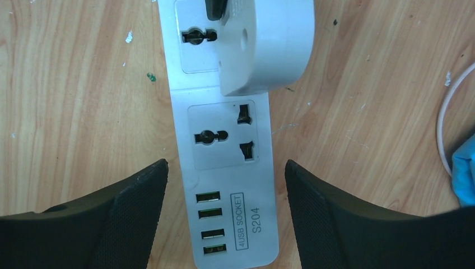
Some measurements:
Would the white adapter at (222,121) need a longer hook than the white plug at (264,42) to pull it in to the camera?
Yes
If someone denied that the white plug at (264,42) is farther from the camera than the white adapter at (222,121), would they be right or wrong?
Right
